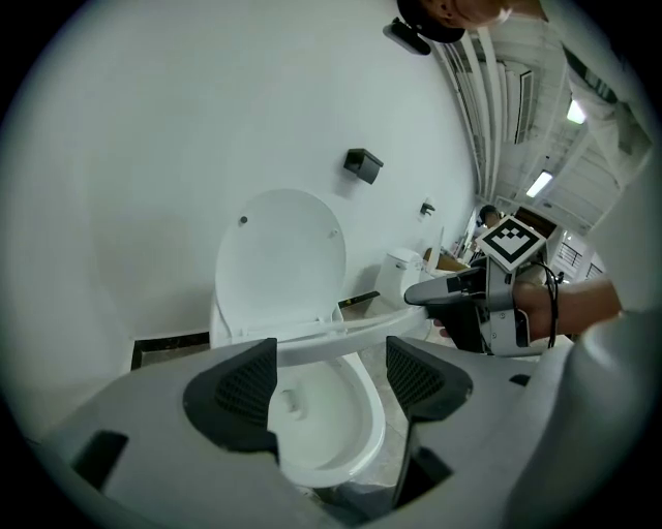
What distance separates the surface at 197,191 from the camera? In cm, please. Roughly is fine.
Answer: 41 cm
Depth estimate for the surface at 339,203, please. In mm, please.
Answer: 804 mm
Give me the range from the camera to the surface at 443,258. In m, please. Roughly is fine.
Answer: 1.93 m
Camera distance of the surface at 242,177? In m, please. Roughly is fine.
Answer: 0.48 m
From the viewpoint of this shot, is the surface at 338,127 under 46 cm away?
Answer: no
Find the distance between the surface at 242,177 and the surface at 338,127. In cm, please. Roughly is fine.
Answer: 49 cm
